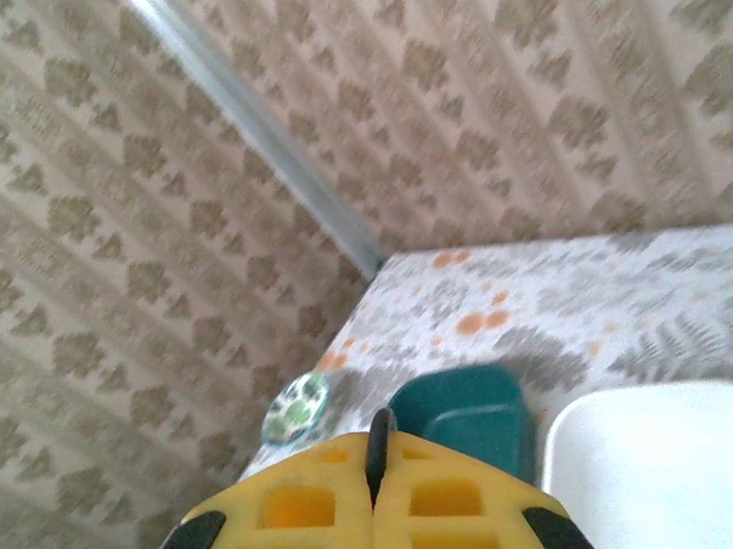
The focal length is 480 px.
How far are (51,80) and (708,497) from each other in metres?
0.88

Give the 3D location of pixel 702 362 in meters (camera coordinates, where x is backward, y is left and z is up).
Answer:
(-0.424, -0.304, -0.080)

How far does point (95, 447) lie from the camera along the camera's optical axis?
67.6cm

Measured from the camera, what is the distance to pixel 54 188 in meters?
0.66

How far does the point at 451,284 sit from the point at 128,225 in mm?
503

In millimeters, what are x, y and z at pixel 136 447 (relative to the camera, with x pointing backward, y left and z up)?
(-711, 347, -262)

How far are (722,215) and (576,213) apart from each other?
0.16 meters

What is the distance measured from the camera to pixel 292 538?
58mm

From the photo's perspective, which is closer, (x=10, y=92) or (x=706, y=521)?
(x=706, y=521)

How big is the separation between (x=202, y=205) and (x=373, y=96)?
1.100 ft

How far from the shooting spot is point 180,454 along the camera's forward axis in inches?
29.53

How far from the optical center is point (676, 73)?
0.44m

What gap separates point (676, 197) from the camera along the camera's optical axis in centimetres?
53.5

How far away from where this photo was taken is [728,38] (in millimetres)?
402

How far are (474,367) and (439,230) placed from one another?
36.6cm

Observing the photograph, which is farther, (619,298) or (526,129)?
(526,129)

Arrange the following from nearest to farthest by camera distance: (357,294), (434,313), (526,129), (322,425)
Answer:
(526,129) < (322,425) < (434,313) < (357,294)

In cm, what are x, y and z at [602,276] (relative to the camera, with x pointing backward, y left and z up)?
(-56.8, -28.4, -0.2)

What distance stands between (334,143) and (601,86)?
16.81 inches

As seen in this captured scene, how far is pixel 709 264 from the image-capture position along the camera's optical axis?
48.9 cm

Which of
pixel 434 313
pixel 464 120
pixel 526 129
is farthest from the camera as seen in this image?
pixel 434 313

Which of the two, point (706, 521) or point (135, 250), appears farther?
point (135, 250)

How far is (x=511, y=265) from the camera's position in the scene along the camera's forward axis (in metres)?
0.69
